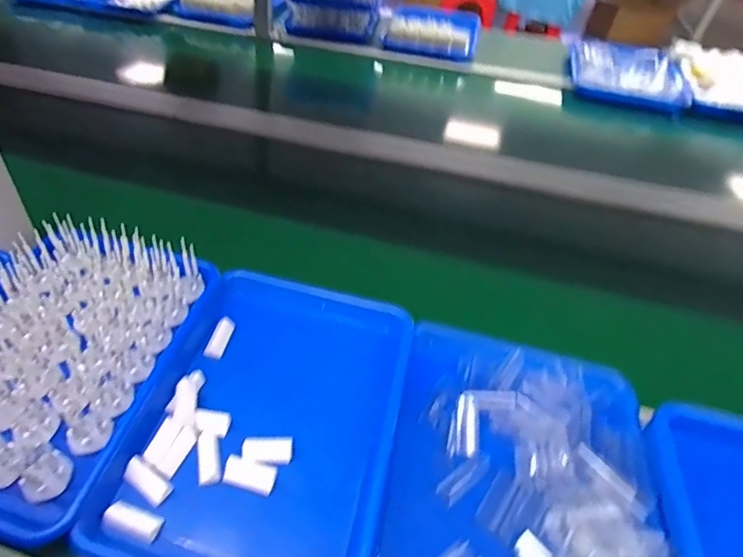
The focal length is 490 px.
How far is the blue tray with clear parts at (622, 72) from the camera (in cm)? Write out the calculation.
Edge pixels: (568, 67), (688, 85)
Actual size ~ 29.7 cm
Apparent size = sqrt((688 - 568)**2 + (85 - 67)**2) = 121 px
Distance from the camera = focal length * actual size / apparent size = 490 * 29.7 / 121 = 120.3 cm
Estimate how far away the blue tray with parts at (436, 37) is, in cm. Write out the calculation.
Edge pixels: (384, 24), (477, 40)
Actual size ~ 25.5 cm
Apparent size = sqrt((477 - 384)**2 + (40 - 24)**2) = 94 px
Distance from the camera = focal length * actual size / apparent size = 490 * 25.5 / 94 = 132.9 cm
